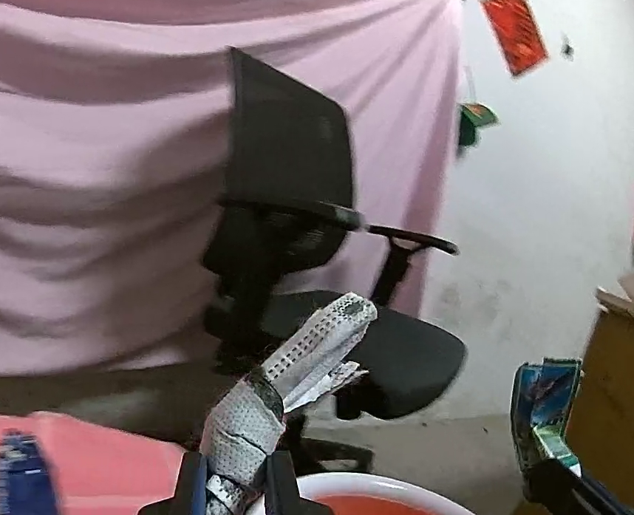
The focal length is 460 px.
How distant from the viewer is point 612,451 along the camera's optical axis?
2.248 ft

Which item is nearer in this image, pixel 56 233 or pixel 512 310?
pixel 56 233

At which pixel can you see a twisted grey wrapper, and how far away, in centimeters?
(288, 371), 12.4 centimeters

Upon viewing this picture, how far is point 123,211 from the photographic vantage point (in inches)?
36.00

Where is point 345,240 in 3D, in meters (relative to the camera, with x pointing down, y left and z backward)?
(-0.046, -0.075, -1.200)

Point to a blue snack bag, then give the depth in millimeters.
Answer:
(26, 489), 209 millimeters

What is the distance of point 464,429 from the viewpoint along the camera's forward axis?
1705mm

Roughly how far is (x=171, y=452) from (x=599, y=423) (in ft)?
2.66

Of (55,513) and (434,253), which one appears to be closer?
(55,513)

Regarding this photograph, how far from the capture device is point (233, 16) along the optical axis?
977 millimetres

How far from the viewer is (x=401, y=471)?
1289mm

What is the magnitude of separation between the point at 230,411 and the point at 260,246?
552mm

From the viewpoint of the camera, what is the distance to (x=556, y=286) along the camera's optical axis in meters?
1.92

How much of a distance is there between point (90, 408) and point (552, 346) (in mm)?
2062

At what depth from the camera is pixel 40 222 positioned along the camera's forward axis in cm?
82.1

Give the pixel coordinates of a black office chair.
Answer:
[301,261]

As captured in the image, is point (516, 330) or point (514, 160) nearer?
point (514, 160)

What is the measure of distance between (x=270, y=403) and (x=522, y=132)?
1.75m

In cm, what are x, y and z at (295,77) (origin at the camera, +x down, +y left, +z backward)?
(-45.5, 3.5, -108.1)

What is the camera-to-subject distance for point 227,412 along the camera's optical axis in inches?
4.43
